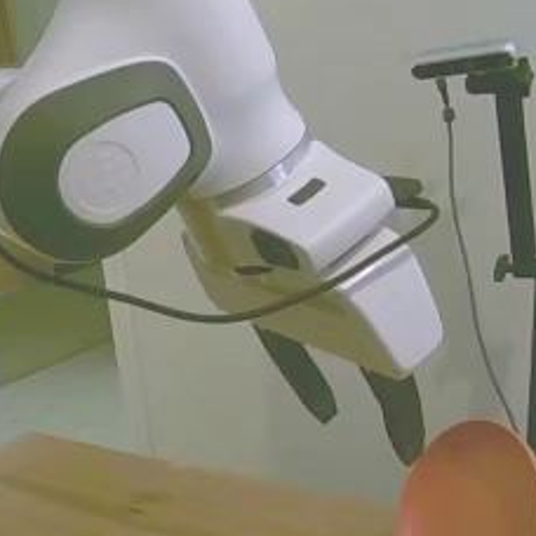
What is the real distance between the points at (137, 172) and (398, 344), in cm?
16.4
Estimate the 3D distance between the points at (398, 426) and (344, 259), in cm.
13.9
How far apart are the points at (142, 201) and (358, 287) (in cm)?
12.0
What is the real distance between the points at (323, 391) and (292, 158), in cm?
21.2
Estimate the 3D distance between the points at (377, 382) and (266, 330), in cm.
10.5
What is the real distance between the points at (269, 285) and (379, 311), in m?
0.101
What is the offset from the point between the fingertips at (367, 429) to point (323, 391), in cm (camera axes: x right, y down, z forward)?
-2.6, -2.4, 2.6
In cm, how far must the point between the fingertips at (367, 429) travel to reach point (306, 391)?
4.9
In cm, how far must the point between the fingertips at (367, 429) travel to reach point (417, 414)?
5.9
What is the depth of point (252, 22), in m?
0.469
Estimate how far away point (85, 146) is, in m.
0.426
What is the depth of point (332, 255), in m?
0.463
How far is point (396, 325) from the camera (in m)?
0.478
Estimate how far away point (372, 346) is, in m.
0.498
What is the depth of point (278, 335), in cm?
61.8
